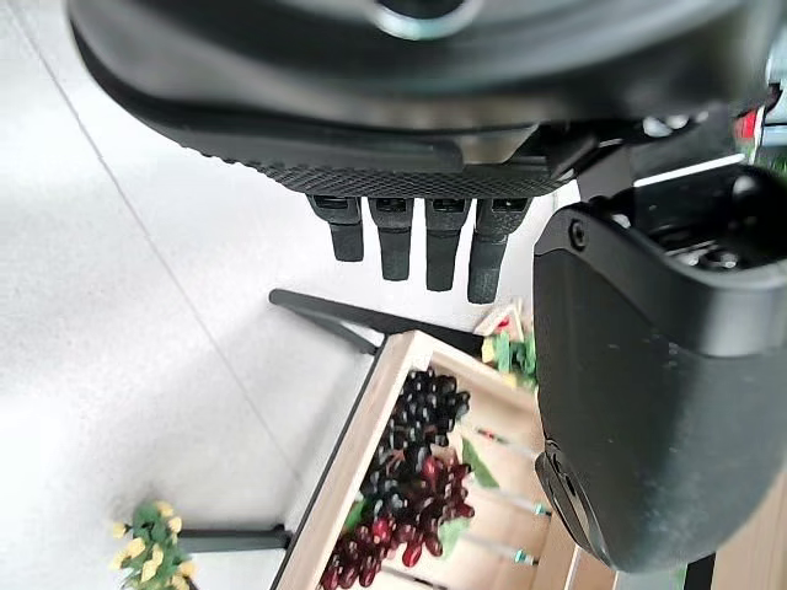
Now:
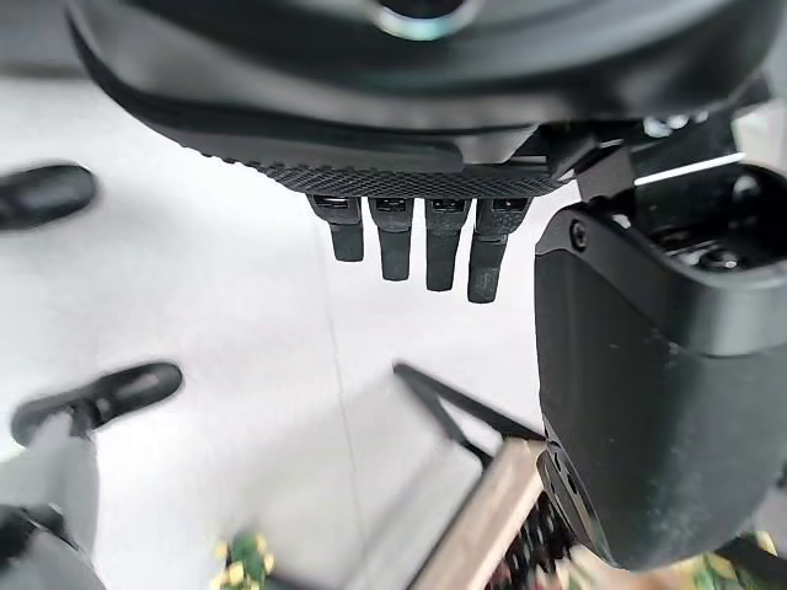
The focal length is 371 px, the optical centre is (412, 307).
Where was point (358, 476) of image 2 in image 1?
[264, 413]
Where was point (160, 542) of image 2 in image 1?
[43, 542]
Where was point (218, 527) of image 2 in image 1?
[110, 511]
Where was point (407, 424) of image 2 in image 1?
[306, 349]
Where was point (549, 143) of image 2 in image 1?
on the gripper
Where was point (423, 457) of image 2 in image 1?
[334, 376]
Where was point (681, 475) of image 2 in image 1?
on the gripper
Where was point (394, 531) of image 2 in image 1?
[323, 450]
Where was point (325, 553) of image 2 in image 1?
[252, 492]
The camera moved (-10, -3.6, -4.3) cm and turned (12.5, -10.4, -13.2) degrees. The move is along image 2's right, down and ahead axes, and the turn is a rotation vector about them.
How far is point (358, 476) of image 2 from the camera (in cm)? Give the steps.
Match in image 1: (264, 413)
Lens distortion: small
With the camera's turn undone = (264, 413) rotated by (-12.5, 10.4, 13.2) degrees = (299, 466)
Shift in x = 299 - 358 = -59 px
Pixels from centre = 299 - 412 = -113 px
Depth = (focal length × move right - pixels from centre × move ahead) / shift = (371 × (-10) - (-113) × (-4.3)) / (-59) = (-3710 - 485.9) / (-59) = -4195.9 / (-59) = 71.1 cm
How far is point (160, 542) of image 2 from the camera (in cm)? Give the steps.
Match in image 1: (43, 542)
Lens distortion: too large to triangulate
Depth by eye ≈ 53.3 cm
